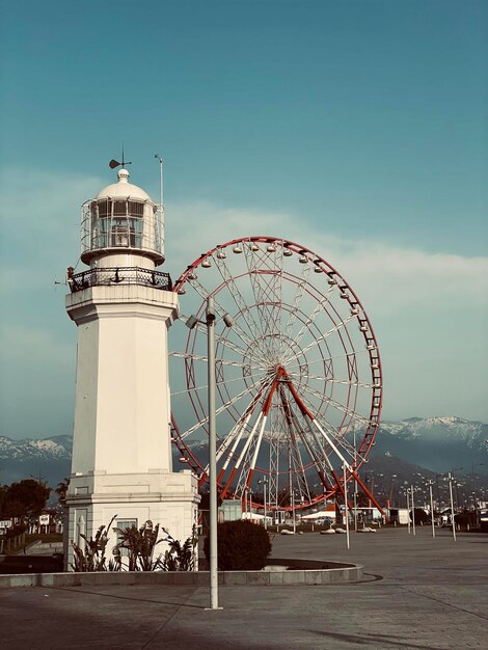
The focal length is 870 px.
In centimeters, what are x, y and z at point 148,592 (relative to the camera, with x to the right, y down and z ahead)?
(-236, 665, 2158)

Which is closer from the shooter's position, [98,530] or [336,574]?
[336,574]

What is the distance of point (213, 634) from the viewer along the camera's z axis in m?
13.4

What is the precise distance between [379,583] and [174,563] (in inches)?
258

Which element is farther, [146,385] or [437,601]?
[146,385]

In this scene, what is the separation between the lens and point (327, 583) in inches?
934

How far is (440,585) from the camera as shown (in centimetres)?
2286

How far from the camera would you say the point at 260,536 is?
2702cm

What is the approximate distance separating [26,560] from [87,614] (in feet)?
68.8

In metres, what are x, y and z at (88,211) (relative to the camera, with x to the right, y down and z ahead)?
(-5.94, -4.35, 33.22)

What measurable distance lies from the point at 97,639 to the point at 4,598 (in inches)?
323

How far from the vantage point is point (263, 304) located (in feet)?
195

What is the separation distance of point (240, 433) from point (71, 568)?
99.3ft

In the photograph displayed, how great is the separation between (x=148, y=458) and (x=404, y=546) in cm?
2661

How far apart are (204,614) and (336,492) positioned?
5386 cm

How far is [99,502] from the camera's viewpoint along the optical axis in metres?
29.4

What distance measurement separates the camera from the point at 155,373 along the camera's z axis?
104 feet

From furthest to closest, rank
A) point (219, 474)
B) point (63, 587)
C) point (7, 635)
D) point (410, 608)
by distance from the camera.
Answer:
point (219, 474) → point (63, 587) → point (410, 608) → point (7, 635)

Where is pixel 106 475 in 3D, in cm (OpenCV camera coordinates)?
(-472, 515, 2978)

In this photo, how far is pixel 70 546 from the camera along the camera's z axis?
30.0 metres

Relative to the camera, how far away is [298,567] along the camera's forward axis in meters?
29.8

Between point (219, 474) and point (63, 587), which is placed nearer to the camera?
point (63, 587)

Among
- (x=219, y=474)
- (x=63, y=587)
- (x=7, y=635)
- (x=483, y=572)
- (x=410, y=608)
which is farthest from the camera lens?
(x=219, y=474)
